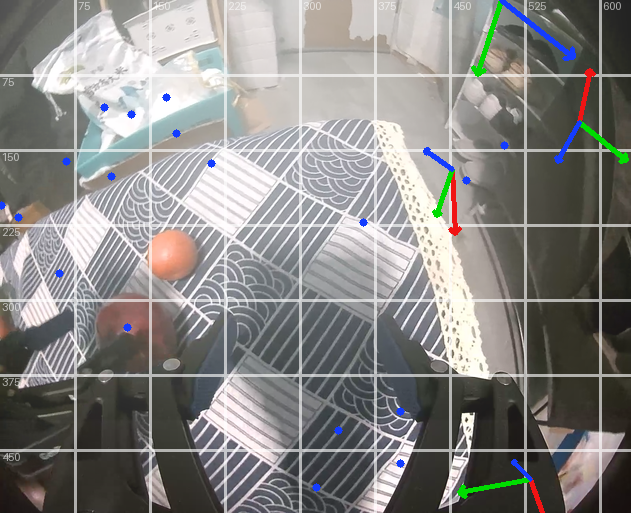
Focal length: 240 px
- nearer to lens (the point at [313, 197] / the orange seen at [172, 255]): The orange seen at [172, 255]
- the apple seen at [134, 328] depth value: 14 centimetres
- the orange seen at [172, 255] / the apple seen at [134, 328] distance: 7 centimetres
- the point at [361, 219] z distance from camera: 21 centimetres
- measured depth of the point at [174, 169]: 23 centimetres
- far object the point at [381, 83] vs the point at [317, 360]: The point at [381, 83]
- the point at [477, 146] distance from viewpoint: 69 centimetres
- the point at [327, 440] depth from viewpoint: 15 centimetres
